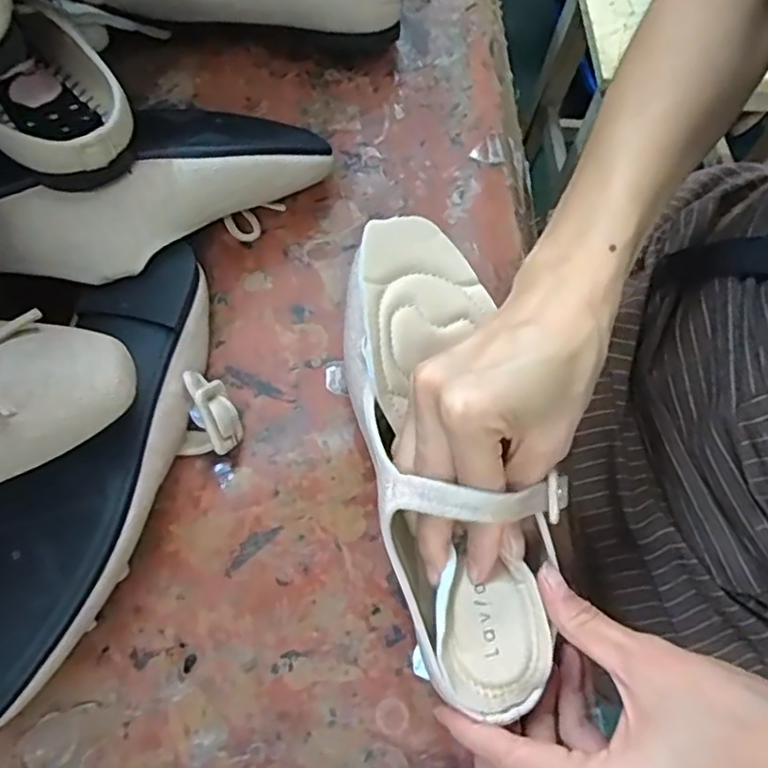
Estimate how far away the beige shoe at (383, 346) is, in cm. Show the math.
Opposite edges: (399, 215), (516, 721)
Real span parallel to the image plane ≈ 24.6 cm
Span in pixels = sqrt((516 - 399)^2 + (721 - 215)^2) = 519 px
Focal length ≈ 640 px
Depth = focal length * real span / span in pixels = 640 * 24.6 / 519 = 30.3 cm
